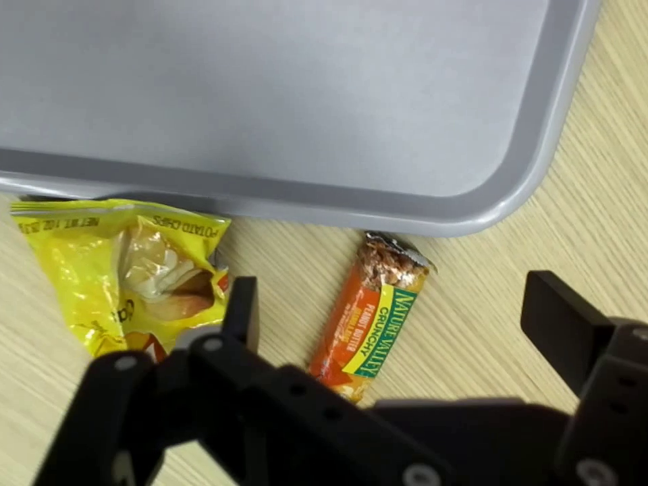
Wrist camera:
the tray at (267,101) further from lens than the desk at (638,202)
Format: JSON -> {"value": false}
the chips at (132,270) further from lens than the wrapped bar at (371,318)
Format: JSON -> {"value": false}
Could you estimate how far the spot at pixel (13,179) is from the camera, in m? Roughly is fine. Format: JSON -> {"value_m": 0.26}
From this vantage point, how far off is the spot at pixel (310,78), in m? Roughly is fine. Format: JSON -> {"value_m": 0.27}
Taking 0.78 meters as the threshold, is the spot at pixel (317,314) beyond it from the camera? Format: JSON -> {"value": false}
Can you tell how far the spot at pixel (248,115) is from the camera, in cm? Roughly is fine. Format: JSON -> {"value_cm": 27}
